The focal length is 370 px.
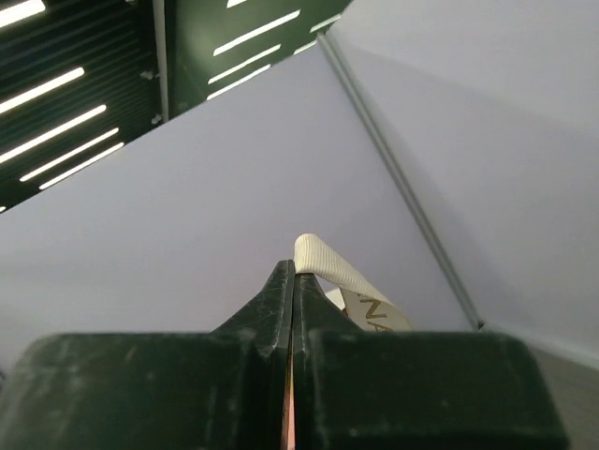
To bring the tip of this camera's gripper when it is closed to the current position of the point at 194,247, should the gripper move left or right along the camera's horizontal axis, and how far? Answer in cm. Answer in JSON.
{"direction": "left", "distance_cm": 24.3}

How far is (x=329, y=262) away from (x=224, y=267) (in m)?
0.76

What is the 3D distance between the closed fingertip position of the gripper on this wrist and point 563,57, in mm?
607

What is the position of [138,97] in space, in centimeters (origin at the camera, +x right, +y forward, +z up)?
(-116.2, 261.0, 90.7)

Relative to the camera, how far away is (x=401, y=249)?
3.419ft

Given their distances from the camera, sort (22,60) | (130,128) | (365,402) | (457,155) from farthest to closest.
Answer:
1. (130,128)
2. (22,60)
3. (457,155)
4. (365,402)

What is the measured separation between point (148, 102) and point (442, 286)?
8.299 ft

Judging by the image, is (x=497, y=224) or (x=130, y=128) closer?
(x=497, y=224)

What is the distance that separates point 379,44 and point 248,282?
63.4 cm

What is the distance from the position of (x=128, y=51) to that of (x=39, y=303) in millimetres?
1870

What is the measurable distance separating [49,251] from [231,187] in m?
0.40

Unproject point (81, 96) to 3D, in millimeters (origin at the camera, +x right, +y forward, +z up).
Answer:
(-1364, 2259, 799)

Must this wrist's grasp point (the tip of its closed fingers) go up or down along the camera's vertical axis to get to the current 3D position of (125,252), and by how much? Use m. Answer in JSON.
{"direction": "down", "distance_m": 0.043}

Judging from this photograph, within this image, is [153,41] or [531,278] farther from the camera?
[153,41]

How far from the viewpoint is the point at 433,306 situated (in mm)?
1083

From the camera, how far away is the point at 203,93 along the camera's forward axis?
2.80 m

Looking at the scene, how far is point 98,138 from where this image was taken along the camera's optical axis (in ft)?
9.17

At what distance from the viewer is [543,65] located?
0.56m

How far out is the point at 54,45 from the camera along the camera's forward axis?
1.81m

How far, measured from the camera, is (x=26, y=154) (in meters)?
2.46

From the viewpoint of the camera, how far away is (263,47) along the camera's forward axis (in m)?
2.61

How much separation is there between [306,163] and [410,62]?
1.082 feet

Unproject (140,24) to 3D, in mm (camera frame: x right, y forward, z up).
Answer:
(-878, 1989, 1094)

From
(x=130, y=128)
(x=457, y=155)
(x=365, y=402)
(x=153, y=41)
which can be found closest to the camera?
(x=365, y=402)

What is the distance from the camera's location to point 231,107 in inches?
34.01

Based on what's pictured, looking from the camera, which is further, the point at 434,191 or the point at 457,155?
the point at 434,191

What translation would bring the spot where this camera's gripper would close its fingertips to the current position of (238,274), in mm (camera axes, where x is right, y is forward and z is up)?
(-147, 726, -100)
